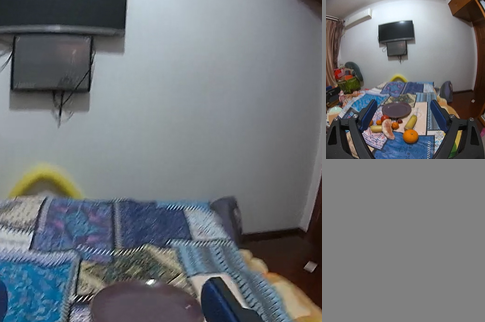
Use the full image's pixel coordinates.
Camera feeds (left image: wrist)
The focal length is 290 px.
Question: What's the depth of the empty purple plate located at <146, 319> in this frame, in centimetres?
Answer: 42.0cm

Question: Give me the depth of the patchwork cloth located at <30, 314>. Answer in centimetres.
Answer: 37.2cm

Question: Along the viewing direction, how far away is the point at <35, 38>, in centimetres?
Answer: 120.0cm

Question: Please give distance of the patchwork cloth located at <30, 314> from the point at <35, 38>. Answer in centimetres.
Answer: 124.7cm

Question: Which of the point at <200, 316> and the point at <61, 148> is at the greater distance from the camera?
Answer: The point at <61, 148>

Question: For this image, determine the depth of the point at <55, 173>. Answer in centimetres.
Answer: 142.3cm

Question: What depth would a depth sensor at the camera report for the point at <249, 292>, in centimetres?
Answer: 52.6cm

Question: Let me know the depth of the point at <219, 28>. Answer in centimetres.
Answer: 162.3cm

